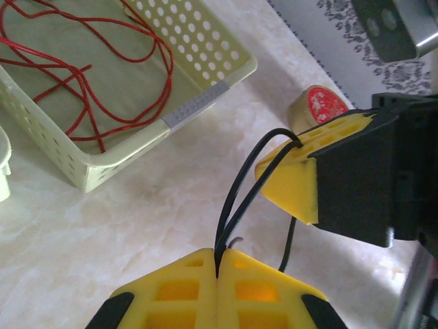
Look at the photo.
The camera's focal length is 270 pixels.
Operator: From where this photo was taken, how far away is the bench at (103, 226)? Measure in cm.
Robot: Approx. 22.5 centimeters.
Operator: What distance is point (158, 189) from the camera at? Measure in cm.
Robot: Approx. 26.1 centimeters.
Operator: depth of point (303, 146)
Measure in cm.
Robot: Approx. 14.1 centimeters.
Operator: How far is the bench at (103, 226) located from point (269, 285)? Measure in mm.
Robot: Approx. 189 millimeters.
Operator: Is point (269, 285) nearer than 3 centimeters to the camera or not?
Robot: No.
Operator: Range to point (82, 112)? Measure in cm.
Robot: Approx. 24.8 centimeters.
